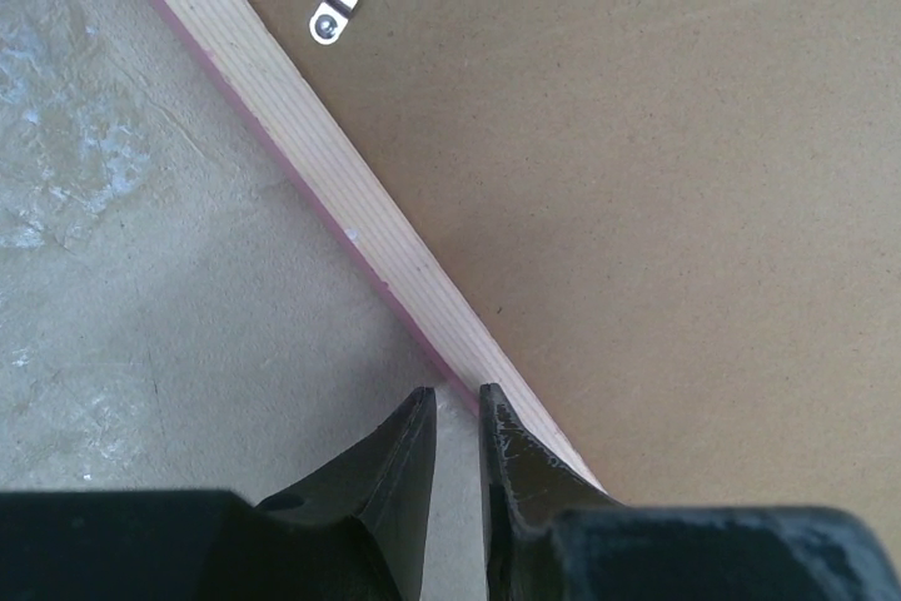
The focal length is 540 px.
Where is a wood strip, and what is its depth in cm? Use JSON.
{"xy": [218, 25], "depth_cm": 12.5}
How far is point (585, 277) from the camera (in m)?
0.173
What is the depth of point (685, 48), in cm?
16.9
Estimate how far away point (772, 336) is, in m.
0.188
